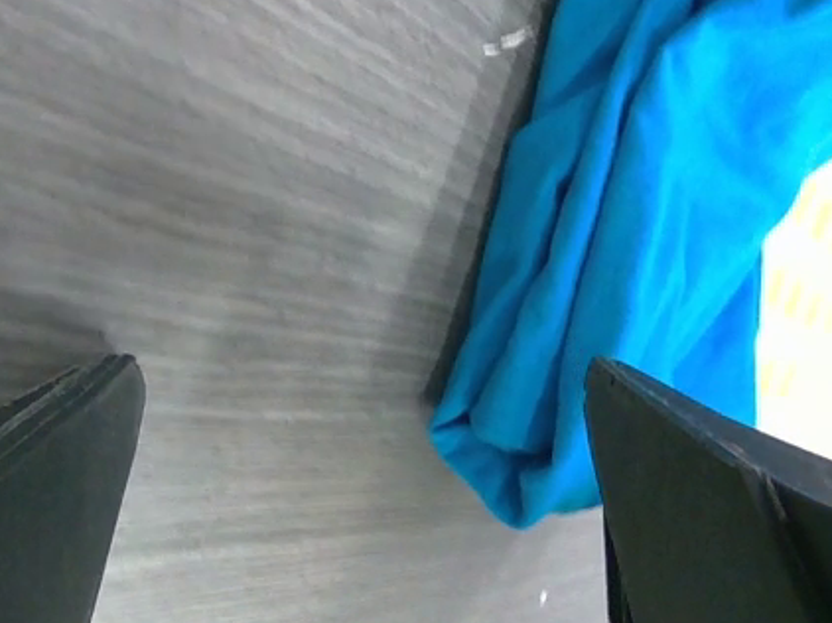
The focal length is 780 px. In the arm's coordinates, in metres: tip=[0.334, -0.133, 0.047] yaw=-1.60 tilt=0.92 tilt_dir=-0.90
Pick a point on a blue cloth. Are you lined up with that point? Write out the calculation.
Blue cloth: pixel (722, 34)
Where the gripper would land if lowered straight down: (247, 318)
Error right in the picture ≈ 0.132 m
Error up in the picture ≈ 0.059 m
Picture right, in the arm's axes = (cos(yaw), sin(yaw)) = (cos(-1.60), sin(-1.60)) = (-0.029, -1.000)
Picture up, in the arm's axes = (-sin(yaw), cos(yaw)) = (1.000, -0.029)
Move = error right * picture right + error up * picture up = 0.132 * (-0.029, -1.000) + 0.059 * (1.000, -0.029) = (0.055, -0.134) m
Target = tip + move = (0.334, -0.133) + (0.055, -0.134) = (0.389, -0.267) m
Distance to move = sqrt(0.055^2 + (-0.134)^2) = 0.145 m
Lined up (within 0.02 m)? 0.145 >= 0.02, so no
